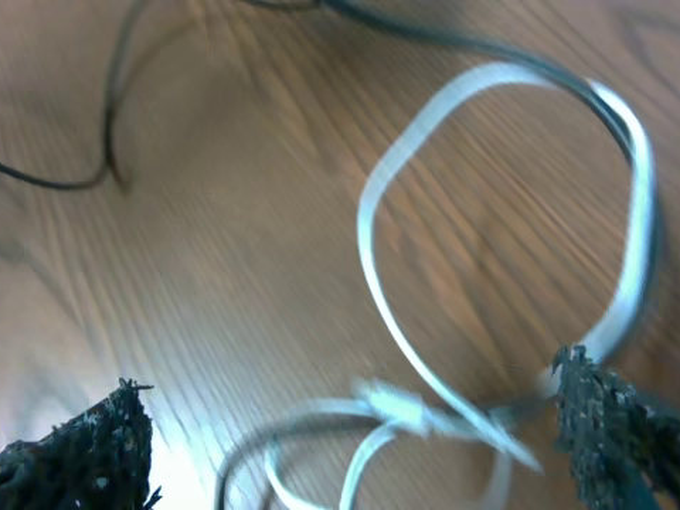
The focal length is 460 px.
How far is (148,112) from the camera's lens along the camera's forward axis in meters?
0.34

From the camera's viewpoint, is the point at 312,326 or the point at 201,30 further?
the point at 201,30

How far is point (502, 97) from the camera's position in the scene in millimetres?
313

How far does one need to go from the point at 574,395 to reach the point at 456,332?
17.1 centimetres

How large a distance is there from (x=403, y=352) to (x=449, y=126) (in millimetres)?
154

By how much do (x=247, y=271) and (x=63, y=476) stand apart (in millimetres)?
213

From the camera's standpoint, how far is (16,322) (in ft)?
0.92

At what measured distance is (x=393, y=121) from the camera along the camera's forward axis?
0.31 metres

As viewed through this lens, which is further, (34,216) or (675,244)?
(34,216)

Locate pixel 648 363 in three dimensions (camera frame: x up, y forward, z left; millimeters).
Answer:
(-57, 239, -161)

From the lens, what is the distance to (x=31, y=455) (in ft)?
0.22

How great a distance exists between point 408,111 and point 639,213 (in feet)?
0.51

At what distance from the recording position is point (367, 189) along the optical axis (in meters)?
0.29

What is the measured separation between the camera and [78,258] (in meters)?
0.29

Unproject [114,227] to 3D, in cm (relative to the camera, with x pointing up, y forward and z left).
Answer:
(1.8, 30.1, 14.9)

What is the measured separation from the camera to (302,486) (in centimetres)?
23.2

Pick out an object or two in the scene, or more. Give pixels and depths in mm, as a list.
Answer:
- white knot (412, 411): 240 mm

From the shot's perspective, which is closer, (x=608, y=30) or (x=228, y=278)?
(x=228, y=278)
